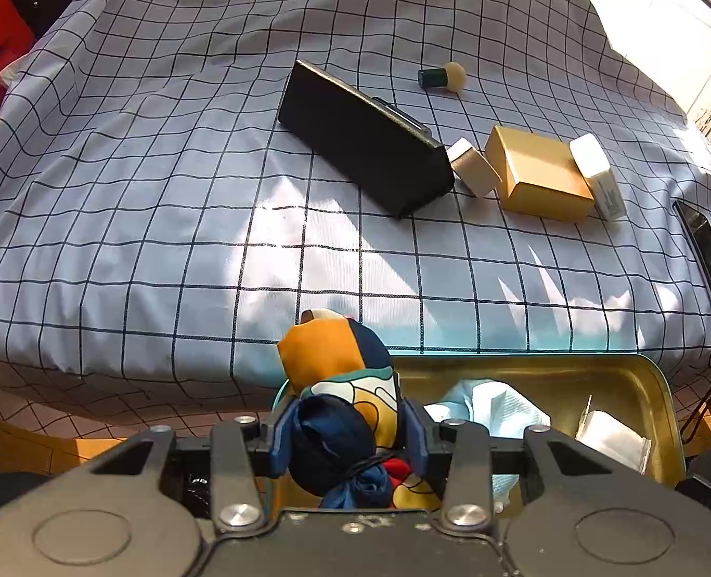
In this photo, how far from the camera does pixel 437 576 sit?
45mm

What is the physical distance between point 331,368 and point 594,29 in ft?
2.209

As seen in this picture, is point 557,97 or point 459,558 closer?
point 459,558

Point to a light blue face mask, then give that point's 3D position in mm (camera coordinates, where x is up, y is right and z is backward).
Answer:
(491, 403), at (-65, 78, -206)

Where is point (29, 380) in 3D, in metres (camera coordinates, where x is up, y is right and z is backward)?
(-0.071, -0.267, -0.228)

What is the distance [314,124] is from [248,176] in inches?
2.81

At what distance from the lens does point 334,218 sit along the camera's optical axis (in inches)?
11.05

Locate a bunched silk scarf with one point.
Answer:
[346,403]

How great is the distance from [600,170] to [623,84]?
408 mm

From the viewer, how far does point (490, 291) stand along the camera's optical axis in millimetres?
263

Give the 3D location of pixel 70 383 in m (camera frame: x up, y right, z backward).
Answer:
(-0.068, -0.215, -0.229)

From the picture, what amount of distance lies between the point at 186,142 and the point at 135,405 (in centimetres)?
23.7

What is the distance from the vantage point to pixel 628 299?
0.897 ft

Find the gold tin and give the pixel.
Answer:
(658, 383)

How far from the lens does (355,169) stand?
0.968ft

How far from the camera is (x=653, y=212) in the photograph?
0.343 meters

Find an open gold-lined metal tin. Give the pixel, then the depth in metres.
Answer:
(606, 377), 0.255 metres

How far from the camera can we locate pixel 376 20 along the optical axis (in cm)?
42.2

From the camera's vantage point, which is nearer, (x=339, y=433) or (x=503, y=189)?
(x=339, y=433)

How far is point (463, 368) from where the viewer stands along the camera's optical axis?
23.5cm

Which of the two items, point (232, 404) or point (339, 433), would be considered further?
point (232, 404)
